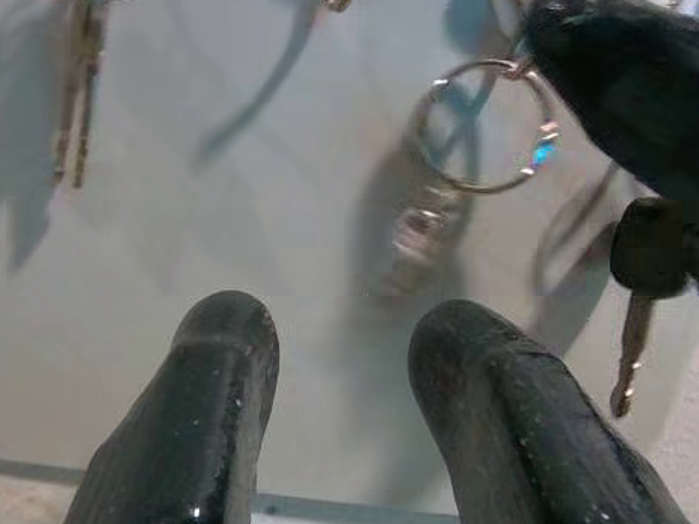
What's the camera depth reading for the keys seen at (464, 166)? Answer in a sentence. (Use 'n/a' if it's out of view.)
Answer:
The keys seen at (464, 166) lies at roughly 202 mm from the camera.
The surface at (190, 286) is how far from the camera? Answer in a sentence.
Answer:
In camera coordinates, the surface at (190, 286) has a depth of 183 mm.
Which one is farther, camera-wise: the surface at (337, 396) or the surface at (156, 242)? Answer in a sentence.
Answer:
Between the surface at (337, 396) and the surface at (156, 242), the one lying at greater depth is the surface at (337, 396).
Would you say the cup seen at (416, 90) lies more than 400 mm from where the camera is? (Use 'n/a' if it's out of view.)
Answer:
n/a
